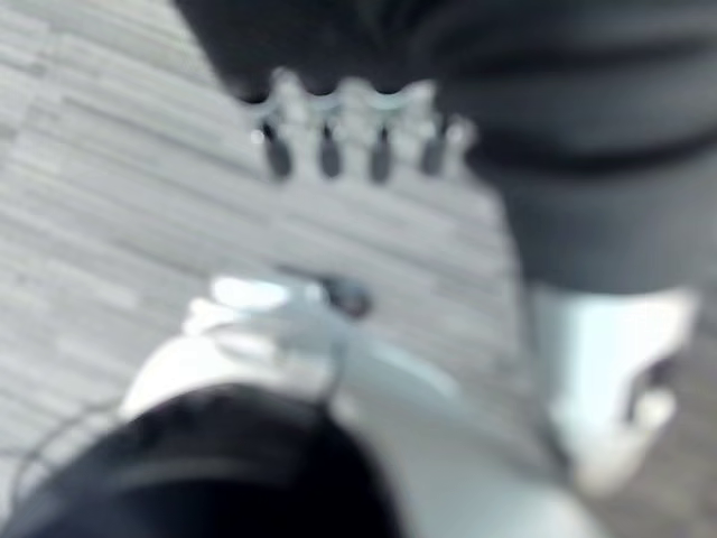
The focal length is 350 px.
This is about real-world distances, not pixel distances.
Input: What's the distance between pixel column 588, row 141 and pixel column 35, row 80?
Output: 81.7 cm
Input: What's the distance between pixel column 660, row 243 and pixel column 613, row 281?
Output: 1.9 cm
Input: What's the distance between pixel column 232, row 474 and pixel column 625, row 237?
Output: 18.4 cm
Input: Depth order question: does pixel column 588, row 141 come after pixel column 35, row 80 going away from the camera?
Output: no
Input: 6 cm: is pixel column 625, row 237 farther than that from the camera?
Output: yes
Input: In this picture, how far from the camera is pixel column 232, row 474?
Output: 16.0 cm
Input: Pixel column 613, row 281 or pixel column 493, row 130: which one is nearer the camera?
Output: pixel column 493, row 130
